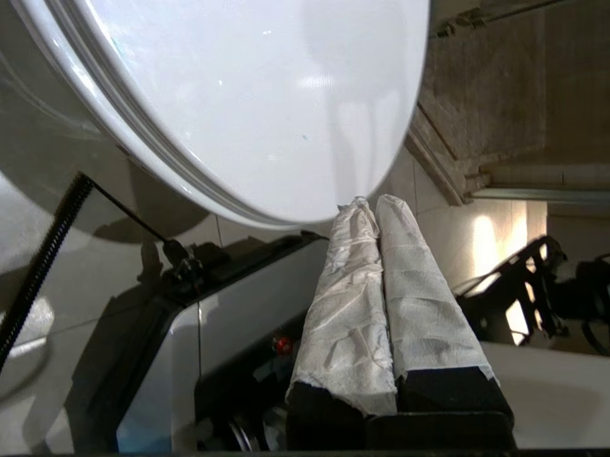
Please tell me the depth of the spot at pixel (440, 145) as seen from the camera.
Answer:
47.4 inches.
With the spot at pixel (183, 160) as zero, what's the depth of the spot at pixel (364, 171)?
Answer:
4.2 inches.
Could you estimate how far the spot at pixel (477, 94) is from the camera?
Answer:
51.3 inches.
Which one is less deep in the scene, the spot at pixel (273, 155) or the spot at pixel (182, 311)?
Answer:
The spot at pixel (273, 155).
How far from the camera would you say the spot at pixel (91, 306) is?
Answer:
27.4 inches.
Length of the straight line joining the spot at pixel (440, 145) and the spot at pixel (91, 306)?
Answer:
38.3 inches.
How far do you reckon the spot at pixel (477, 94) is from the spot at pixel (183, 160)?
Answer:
49.4 inches.
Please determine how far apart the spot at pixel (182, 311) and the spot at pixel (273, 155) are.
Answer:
10.7 inches.
